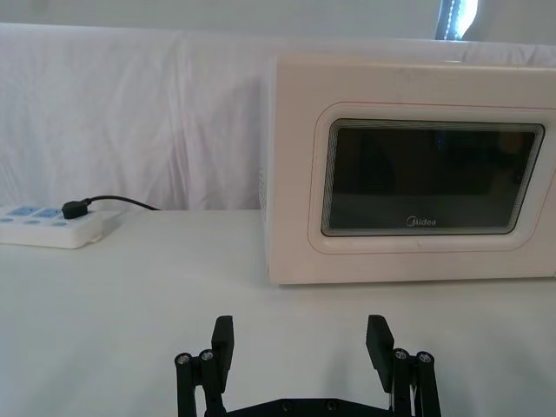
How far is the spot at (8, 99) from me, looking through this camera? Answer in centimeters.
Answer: Depth: 57.6 cm.
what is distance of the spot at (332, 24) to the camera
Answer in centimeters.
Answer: 79.9 cm from the camera.
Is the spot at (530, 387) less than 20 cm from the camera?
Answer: no
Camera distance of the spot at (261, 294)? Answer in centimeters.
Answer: Maybe 39.0 cm.
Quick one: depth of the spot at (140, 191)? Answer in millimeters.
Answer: Around 655 mm.
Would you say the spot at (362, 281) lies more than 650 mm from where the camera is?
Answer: no
